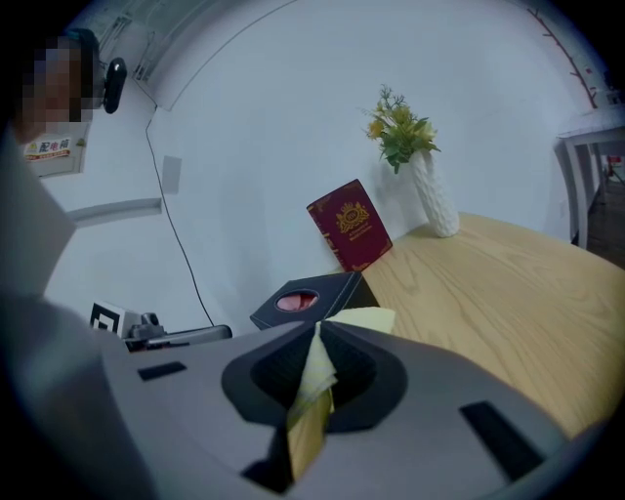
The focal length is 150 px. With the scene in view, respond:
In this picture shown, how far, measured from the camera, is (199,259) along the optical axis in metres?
0.62

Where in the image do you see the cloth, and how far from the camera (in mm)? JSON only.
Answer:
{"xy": [313, 382], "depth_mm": 84}

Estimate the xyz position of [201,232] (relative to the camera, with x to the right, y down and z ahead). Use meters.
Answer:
(-0.575, -0.079, 0.620)

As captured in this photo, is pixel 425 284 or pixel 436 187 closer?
pixel 425 284

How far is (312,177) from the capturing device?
0.45 metres

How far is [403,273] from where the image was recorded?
27.6 centimetres

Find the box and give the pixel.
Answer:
(311,301)

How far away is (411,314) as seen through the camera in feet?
0.60

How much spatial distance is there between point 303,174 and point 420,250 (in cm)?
40.7

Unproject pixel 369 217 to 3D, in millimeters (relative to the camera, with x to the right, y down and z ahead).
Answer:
(142, -86, 385)

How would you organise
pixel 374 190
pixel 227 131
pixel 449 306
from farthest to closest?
pixel 227 131, pixel 374 190, pixel 449 306

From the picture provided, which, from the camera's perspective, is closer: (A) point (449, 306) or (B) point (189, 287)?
(A) point (449, 306)

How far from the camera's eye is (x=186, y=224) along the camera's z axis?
0.61 metres

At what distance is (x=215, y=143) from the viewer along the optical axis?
485 mm

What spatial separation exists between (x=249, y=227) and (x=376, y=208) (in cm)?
46.7

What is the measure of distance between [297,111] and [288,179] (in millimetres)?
244

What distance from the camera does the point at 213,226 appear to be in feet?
1.94

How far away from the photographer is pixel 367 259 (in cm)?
38.8

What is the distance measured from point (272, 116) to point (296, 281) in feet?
1.86
